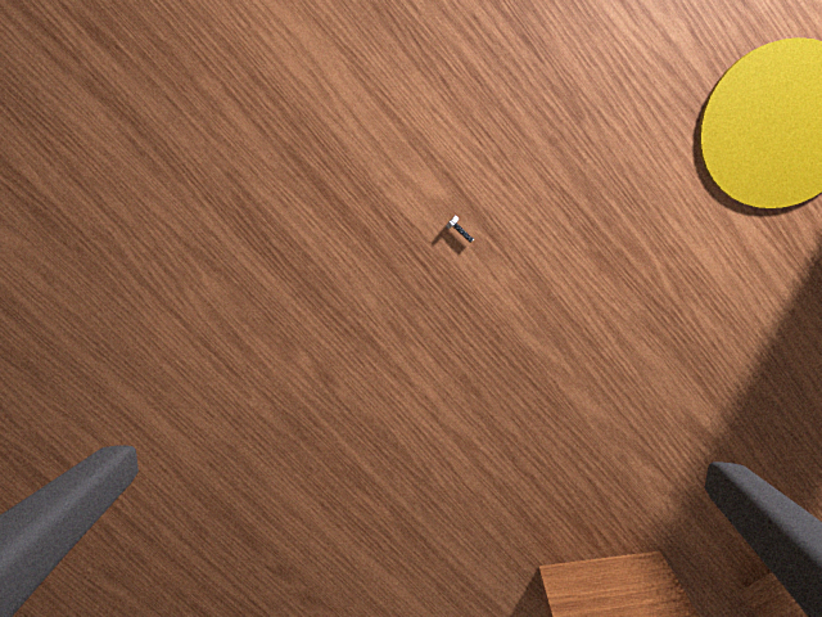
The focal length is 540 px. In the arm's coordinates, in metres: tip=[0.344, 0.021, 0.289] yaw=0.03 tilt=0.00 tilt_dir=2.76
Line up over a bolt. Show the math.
Bolt: at (459, 229)
Spot straight below the gripper: (425, 238)
Offset right in the picture ≈ 0.021 m
Offset up in the picture ≈ 0.007 m
Picture right, in the arm's axes = (cos(yaw), sin(yaw)) = (cos(0.03), sin(0.03)) = (1.000, 0.030)
Picture up, in the arm's axes = (-sin(yaw), cos(yaw)) = (-0.030, 1.000)
Move = offset right × picture right + offset up × picture up = 0.021 × (1.000, 0.030) + 0.007 × (-0.030, 1.000) = (0.021, 0.008) m
New position = tip + move = (0.344, 0.021) + (0.021, 0.008) = (0.365, 0.029) m
Length of the move = √(0.021² + 0.008²) = 0.022 m
Lined up before moving (within 0.02 m)? 0.022 ≥ 0.02, so no
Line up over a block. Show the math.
Block: at (614, 588)
Spot straight below the gripper: (425, 238)
Offset right in the picture ≈ 0.140 m
Offset up in the picture ≈ -0.244 m
Picture right, in the arm's axes = (cos(yaw), sin(yaw)) = (cos(0.03), sin(0.03)) = (1.000, 0.030)
Picture up, in the arm's axes = (-sin(yaw), cos(yaw)) = (-0.030, 1.000)
Move = offset right × picture right + offset up × picture up = 0.140 × (1.000, 0.030) + (-0.244) × (-0.030, 1.000) = (0.147, -0.240) m
New position = tip + move = (0.344, 0.021) + (0.147, -0.240) = (0.491, -0.219) m
Length of the move = √(0.147² + (-0.240)²) = 0.281 m
Lined up before moving (within 0.02 m)? 0.281 ≥ 0.02, so no
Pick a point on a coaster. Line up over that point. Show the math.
Coaster: at (767, 125)
Spot straight below the gripper: (425, 238)
Offset right in the picture ≈ 0.208 m
Offset up in the picture ≈ 0.073 m
Picture right, in the arm's axes = (cos(yaw), sin(yaw)) = (cos(0.03), sin(0.03)) = (1.000, 0.030)
Picture up, in the arm's axes = (-sin(yaw), cos(yaw)) = (-0.030, 1.000)
Move = offset right × picture right + offset up × picture up = 0.208 × (1.000, 0.030) + 0.073 × (-0.030, 1.000) = (0.206, 0.079) m
New position = tip + move = (0.344, 0.021) + (0.206, 0.079) = (0.550, 0.100) m
Length of the move = √(0.206² + 0.079²) = 0.221 m
Lined up before moving (within 0.02 m)? 0.221 ≥ 0.02, so no
